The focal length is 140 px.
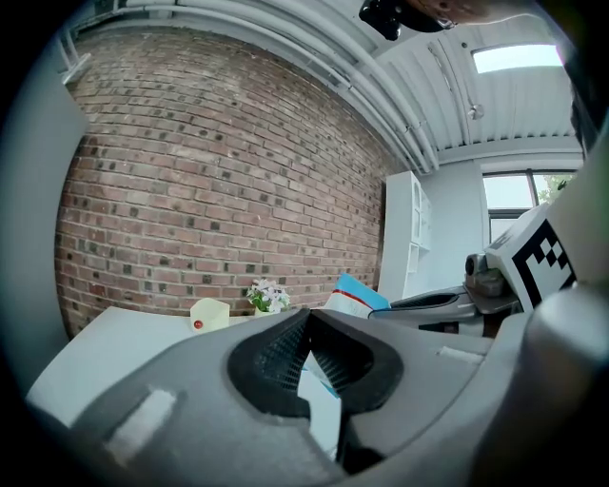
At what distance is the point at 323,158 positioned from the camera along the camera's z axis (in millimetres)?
850

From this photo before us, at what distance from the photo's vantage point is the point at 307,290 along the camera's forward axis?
2.706ft

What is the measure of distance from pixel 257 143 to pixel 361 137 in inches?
39.42

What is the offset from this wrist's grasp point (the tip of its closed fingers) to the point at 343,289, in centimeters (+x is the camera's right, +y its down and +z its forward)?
(3.7, 0.5, 5.4)

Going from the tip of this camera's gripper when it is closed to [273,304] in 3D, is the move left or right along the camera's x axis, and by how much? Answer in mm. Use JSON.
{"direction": "left", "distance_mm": 133}

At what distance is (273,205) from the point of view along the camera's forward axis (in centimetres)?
68.4

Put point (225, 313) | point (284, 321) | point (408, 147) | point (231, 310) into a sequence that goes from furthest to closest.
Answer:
point (408, 147) > point (231, 310) > point (225, 313) > point (284, 321)

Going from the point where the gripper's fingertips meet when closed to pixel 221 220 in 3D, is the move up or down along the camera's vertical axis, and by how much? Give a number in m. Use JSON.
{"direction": "up", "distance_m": 0.141}

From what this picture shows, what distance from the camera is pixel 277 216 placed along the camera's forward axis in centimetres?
69.9

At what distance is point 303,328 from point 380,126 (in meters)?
1.988

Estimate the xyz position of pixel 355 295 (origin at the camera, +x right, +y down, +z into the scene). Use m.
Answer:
(0.057, 0.064, 0.157)

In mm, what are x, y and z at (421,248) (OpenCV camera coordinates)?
(1348, 92, 1433)

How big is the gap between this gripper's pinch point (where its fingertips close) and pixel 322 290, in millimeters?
828

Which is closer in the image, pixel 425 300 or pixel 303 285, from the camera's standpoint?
pixel 425 300

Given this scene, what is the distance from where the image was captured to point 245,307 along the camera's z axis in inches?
24.31

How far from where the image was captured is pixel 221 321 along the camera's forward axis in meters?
0.418

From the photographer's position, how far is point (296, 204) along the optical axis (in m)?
0.757

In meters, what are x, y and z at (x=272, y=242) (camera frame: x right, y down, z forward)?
(-0.165, 0.005, 0.690)

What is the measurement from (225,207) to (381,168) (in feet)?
4.810

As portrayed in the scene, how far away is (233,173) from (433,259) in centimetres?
231.9

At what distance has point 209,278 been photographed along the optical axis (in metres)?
0.530

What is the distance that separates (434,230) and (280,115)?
7.264 ft

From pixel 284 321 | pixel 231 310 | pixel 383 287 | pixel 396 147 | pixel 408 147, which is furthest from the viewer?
pixel 396 147

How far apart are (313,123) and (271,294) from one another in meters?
1.044

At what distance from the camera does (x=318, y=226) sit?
0.849 m

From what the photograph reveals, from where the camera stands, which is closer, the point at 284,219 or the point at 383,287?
the point at 284,219

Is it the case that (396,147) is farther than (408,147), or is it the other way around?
(396,147)
